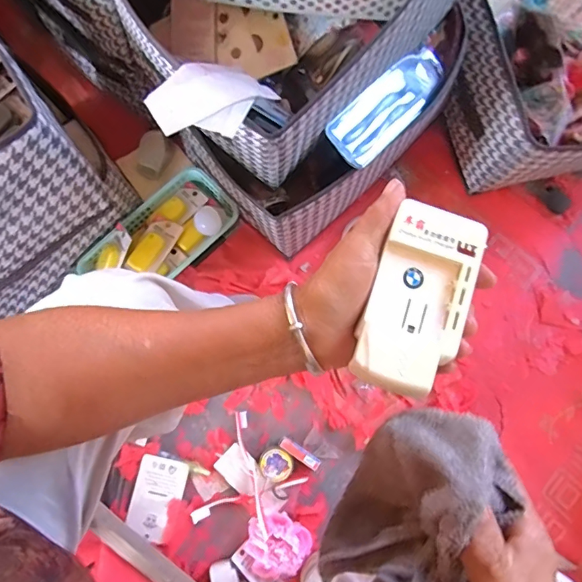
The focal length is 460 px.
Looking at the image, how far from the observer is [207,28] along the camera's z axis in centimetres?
58.1

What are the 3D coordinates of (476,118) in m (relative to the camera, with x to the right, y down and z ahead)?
(0.297, -0.275, 0.727)

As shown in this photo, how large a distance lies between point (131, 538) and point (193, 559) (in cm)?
9.9

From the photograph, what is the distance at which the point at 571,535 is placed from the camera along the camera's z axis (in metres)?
0.682

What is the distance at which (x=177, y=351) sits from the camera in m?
0.267

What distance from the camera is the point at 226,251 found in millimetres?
802

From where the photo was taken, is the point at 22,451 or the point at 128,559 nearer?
the point at 22,451

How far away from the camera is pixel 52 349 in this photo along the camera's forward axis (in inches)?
10.09

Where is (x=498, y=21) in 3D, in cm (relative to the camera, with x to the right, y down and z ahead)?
(31.6, -40.9, 69.2)

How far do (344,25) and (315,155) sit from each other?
189mm

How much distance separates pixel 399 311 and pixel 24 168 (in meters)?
0.444

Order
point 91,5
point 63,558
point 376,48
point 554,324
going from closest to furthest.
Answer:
point 63,558
point 376,48
point 91,5
point 554,324

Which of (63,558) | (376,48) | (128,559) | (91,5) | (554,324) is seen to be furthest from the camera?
(554,324)

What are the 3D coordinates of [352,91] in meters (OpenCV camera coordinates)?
(0.077, -0.249, 0.568)

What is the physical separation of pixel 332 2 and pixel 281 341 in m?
0.446

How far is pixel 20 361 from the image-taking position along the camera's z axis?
0.820ft

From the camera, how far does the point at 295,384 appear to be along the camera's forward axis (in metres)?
0.735

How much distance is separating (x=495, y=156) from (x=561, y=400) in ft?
1.317

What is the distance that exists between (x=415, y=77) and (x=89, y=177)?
46.9 centimetres

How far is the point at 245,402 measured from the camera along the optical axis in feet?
2.411

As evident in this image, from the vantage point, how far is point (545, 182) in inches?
31.32
